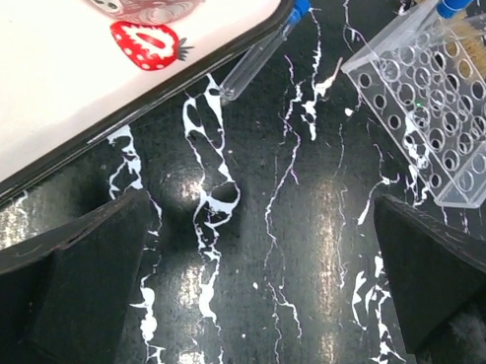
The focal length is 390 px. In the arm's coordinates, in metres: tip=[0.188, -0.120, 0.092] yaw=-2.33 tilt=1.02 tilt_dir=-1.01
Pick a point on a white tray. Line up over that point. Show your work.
White tray: at (11, 139)
Where the gripper would land: (209, 198)
Gap right in the image ≈ -0.102 m
Gap up in the image ≈ 0.027 m
Image right, in the arm's axes = (cos(yaw), sin(yaw)) = (cos(-2.33), sin(-2.33)) = (-0.688, -0.725)
Image up, in the arm's axes = (-sin(yaw), cos(yaw)) = (0.725, -0.688)
Move = gap right × image right + gap up × image up = -0.102 × (-0.688, -0.725) + 0.027 × (0.725, -0.688) = (0.090, 0.055) m
New position = tip + move = (0.188, -0.120) + (0.090, 0.055) = (0.278, -0.065) m
Length of the move = √(0.090² + 0.055²) = 0.105 m
Lined up to begin with (within 0.02 m)? 0.105 ≥ 0.02, so no
